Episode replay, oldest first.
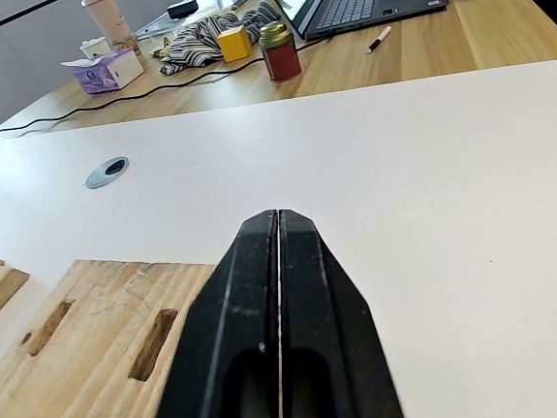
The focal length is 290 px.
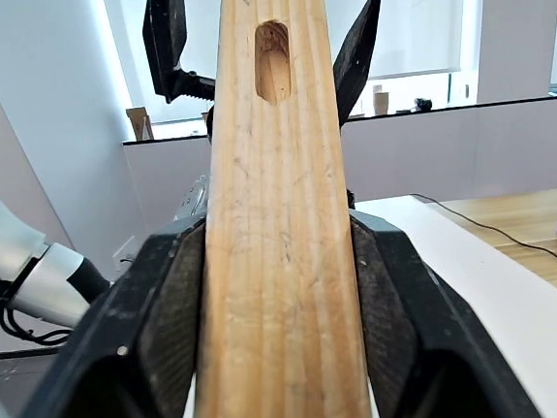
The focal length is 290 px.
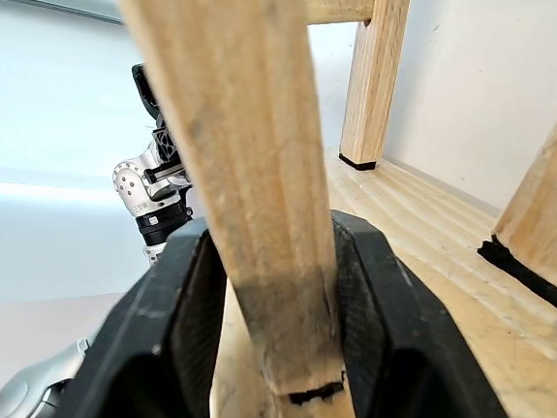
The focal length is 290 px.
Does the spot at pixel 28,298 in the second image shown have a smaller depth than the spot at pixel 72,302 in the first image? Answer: No.
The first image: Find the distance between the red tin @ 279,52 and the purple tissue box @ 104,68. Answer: 18.5 inches.
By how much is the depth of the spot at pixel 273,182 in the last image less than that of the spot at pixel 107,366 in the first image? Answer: 4.4 inches.
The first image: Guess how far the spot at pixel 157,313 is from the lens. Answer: 7.4 inches.
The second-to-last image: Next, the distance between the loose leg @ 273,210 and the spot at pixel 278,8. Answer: 3.0 inches.
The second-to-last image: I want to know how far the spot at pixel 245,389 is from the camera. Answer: 2.6 inches.
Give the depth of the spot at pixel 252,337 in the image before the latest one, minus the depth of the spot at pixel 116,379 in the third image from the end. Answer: -3.7 inches.
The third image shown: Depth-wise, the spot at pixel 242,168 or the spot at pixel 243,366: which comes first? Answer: The spot at pixel 242,168.
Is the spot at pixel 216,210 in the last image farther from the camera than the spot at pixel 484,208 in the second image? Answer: No.
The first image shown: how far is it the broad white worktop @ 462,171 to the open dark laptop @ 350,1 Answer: 22.3 inches.
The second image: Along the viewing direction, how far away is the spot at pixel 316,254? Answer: 3.1 inches.
